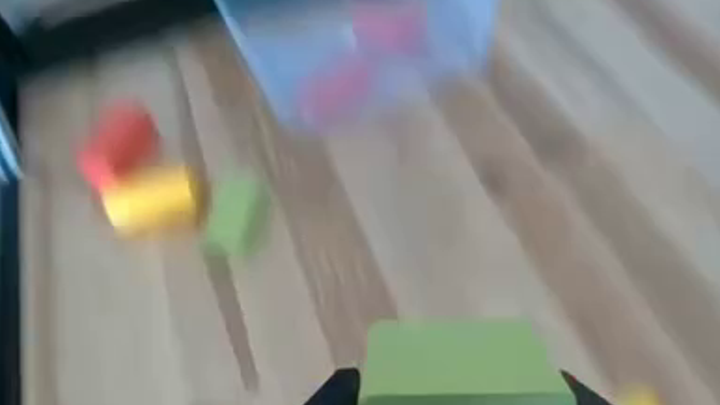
**Question:** How long does the yellow block at x=153, y=200 measure from end to end? Use a full sentence.
**Answer:** Physically, the yellow block at x=153, y=200 is about 6.5 cm in length.

**Question:** How much is the width of the yellow block at x=153, y=200? Use a full sentence.
**Answer:** The physical width of the yellow block at x=153, y=200 comes out to 3.8 cm.

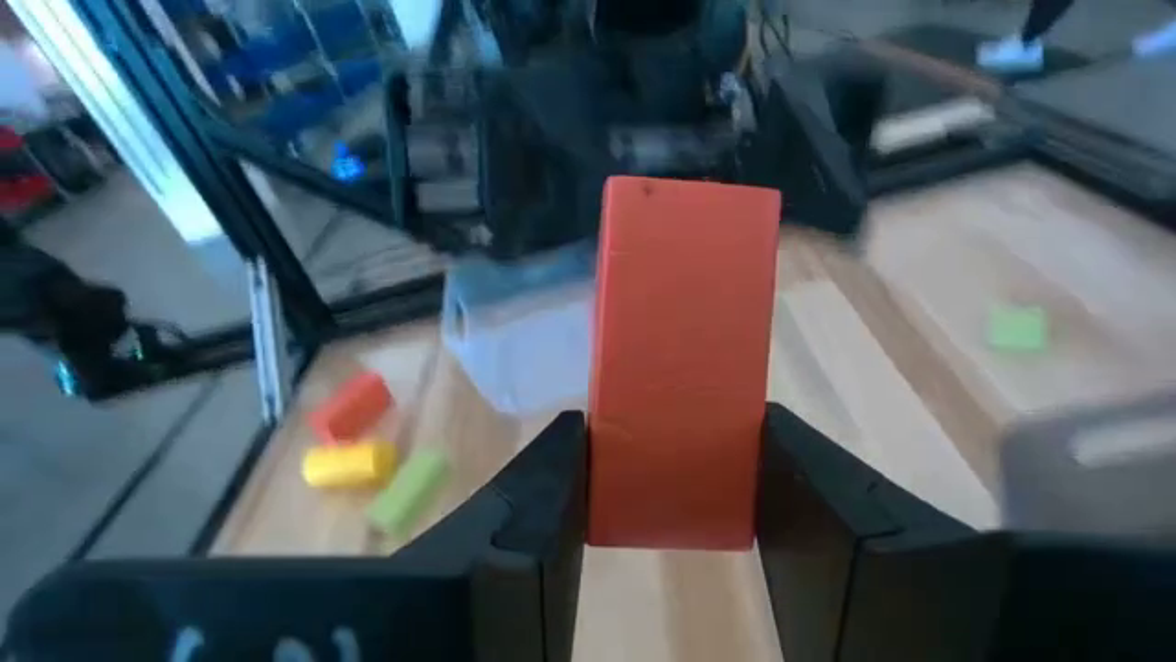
**Question:** How long does the red block at x=691, y=230 measure from end to end? Use a full sentence.
**Answer:** Physically, the red block at x=691, y=230 is about 5.9 cm in length.

**Question:** How much is the width of the red block at x=691, y=230? Use a full sentence.
**Answer:** The physical width of the red block at x=691, y=230 comes out to 2.8 cm.

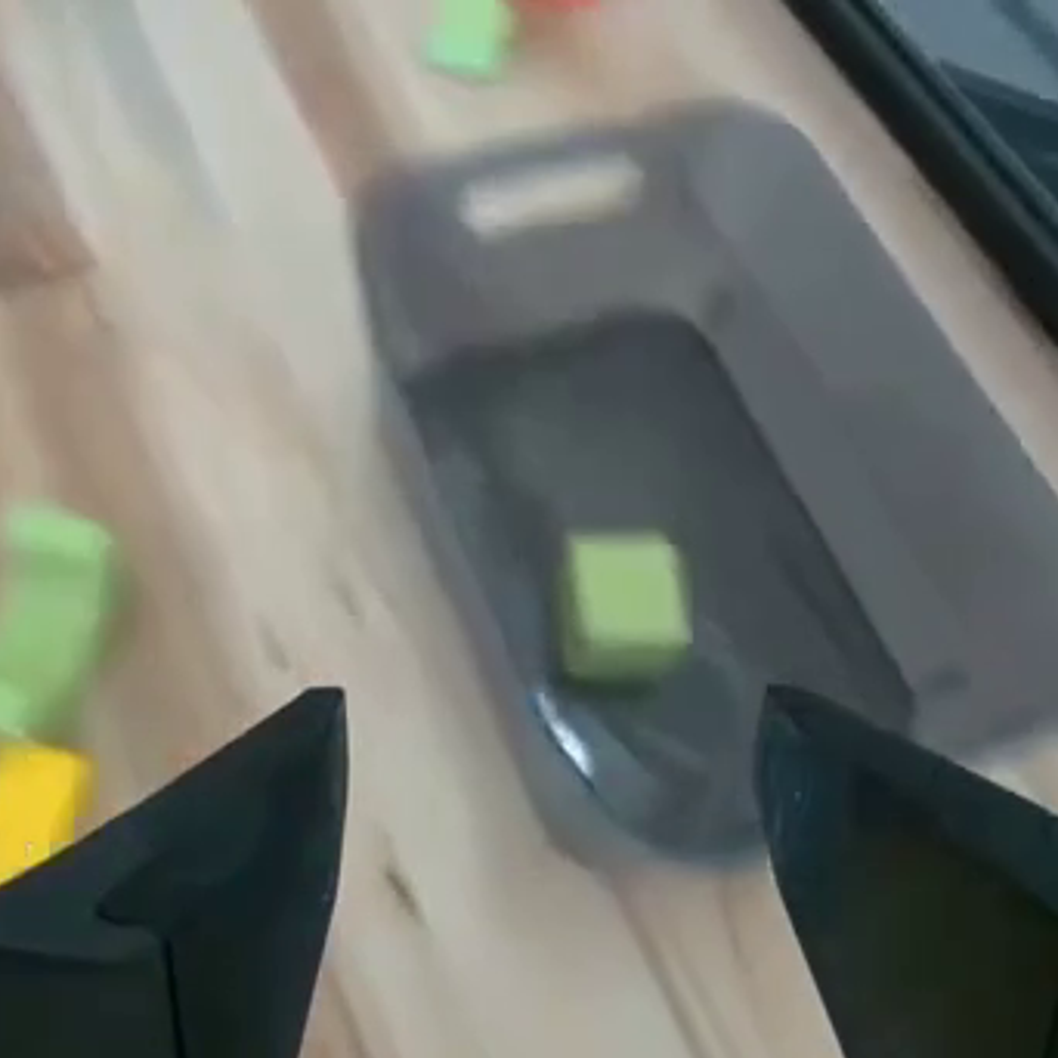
**Question:** How much is the width of the green block at x=626, y=629? Use a full sentence.
**Answer:** The physical width of the green block at x=626, y=629 comes out to 3.3 cm.

